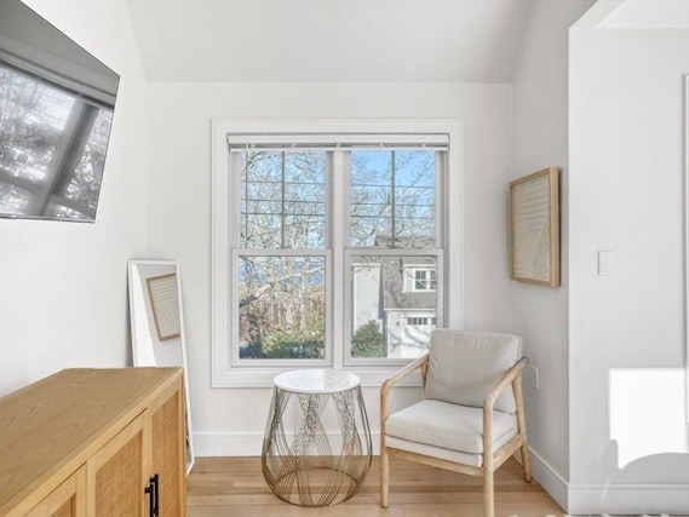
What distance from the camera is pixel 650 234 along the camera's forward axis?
2347 millimetres

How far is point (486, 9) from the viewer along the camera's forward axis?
2.67 meters

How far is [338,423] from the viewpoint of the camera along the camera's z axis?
3025mm

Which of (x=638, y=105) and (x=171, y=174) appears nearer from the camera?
(x=638, y=105)

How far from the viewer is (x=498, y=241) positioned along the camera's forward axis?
302 centimetres

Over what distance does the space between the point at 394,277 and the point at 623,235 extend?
134 centimetres

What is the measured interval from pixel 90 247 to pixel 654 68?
9.58 feet

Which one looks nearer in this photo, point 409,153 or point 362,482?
point 362,482

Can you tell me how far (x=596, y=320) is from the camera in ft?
7.69

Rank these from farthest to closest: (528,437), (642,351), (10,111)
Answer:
(528,437)
(642,351)
(10,111)

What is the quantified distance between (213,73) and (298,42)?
0.57 meters

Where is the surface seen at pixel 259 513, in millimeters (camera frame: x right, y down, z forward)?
(-420, 1264, 2291)

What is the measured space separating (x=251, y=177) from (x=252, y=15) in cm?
96

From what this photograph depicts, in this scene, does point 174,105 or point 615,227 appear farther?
point 174,105

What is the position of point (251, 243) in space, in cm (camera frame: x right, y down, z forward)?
(-62, -10, 309)

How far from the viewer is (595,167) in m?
2.34

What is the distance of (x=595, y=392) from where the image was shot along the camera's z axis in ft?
7.65

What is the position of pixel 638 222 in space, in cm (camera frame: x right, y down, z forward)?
(147, -18, 235)

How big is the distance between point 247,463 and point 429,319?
1.47 metres

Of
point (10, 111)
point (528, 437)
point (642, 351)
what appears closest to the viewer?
point (10, 111)

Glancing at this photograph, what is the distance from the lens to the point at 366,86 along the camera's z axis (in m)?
2.98

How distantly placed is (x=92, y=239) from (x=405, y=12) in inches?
82.8

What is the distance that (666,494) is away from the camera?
2.33 m
